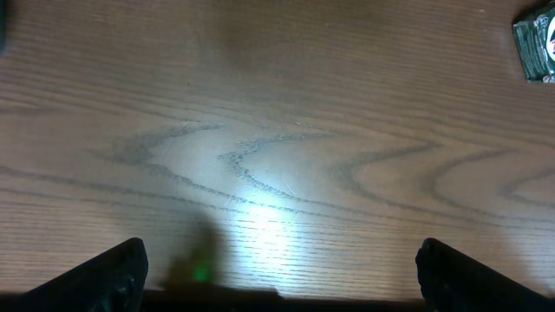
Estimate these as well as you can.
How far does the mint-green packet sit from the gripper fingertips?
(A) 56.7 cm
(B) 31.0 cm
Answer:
(B)
